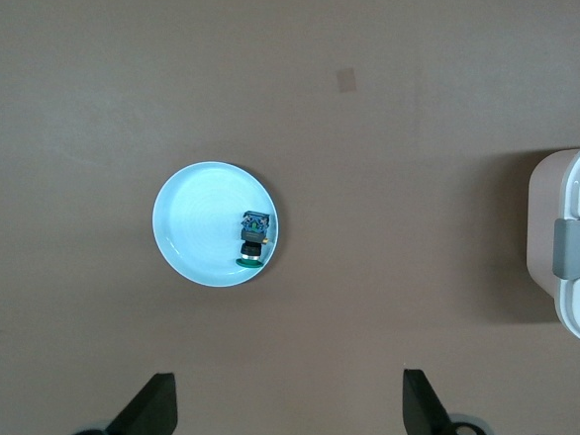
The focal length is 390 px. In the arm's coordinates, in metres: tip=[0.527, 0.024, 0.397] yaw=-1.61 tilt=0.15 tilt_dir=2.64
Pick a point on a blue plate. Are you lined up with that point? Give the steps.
Blue plate: at (194, 237)
Going straight down, the gripper lands at: (327, 214)
Offset right in the picture ≈ -0.198 m
Offset up in the picture ≈ -0.033 m
Picture right, in the arm's axes = (cos(yaw), sin(yaw)) = (cos(-1.61), sin(-1.61)) = (-0.039, -0.999)
Picture up, in the arm's axes = (-sin(yaw), cos(yaw)) = (0.999, -0.039)
Move = offset right · picture right + offset up · picture up = -0.198 · (-0.039, -0.999) + (-0.033) · (0.999, -0.039) = (-0.025, 0.199) m
New position = tip + move = (0.527, 0.024) + (-0.025, 0.199) = (0.502, 0.223) m
Length of the move = √((-0.025)² + 0.199²) = 0.201 m
Lined up (within 0.02 m)? 0.201 ≥ 0.02, so no
